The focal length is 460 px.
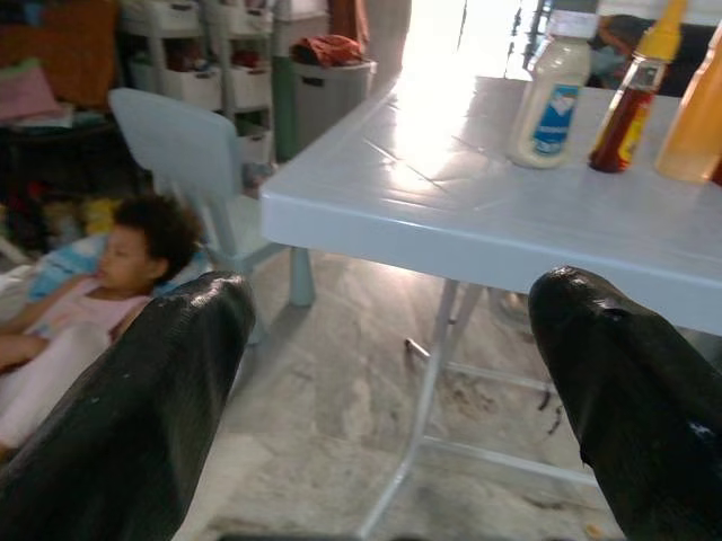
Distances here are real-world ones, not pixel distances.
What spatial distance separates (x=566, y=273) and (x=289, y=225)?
288 mm

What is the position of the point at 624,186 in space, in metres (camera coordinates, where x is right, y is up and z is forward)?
(0.246, 0.081, 0.436)

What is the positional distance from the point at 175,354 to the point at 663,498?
71 mm

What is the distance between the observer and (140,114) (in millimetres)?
962

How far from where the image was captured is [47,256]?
96.9 cm

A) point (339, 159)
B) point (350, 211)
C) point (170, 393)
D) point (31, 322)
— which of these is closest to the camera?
point (170, 393)

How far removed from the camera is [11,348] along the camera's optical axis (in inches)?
31.32

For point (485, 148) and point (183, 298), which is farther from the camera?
point (485, 148)

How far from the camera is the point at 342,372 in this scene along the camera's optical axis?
1163mm

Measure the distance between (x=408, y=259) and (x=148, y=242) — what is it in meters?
0.726

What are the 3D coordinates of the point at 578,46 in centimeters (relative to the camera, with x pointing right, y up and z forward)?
(18.6, 19.8, 40.1)

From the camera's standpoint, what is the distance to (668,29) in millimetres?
407

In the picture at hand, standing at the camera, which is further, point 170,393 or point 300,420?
point 300,420

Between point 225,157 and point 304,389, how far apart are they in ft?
1.854

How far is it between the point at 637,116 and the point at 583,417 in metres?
0.452

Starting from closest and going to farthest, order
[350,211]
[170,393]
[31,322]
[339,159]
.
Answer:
[170,393] < [350,211] < [339,159] < [31,322]

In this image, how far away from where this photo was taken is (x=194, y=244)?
3.266 feet

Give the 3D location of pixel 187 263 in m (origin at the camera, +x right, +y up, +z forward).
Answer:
(-0.378, 0.018, 0.978)

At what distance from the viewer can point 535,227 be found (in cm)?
34.3

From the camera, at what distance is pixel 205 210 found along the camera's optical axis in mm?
1023

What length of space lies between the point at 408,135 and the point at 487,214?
0.200 meters

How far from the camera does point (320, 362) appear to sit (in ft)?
3.877
